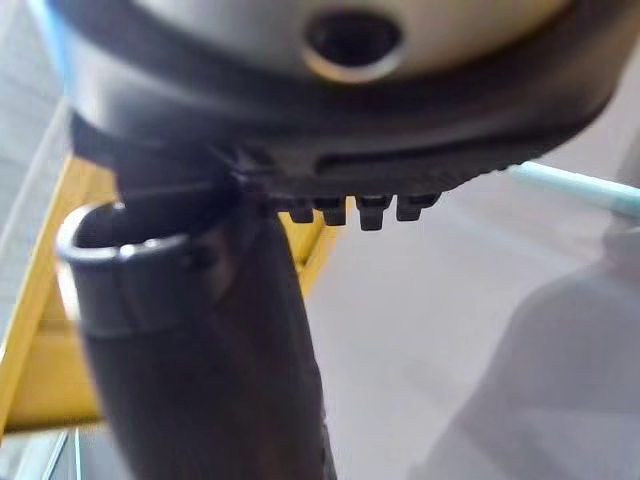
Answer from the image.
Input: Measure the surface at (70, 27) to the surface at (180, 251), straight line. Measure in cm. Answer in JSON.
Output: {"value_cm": 3.1}
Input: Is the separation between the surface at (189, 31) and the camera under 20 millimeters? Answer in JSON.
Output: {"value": false}
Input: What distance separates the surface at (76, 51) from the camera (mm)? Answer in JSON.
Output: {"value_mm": 38}
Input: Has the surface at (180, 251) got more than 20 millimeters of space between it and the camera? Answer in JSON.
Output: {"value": true}
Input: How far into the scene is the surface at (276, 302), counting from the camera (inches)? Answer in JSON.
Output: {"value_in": 2.2}
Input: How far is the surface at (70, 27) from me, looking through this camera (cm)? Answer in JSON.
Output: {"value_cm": 3.6}
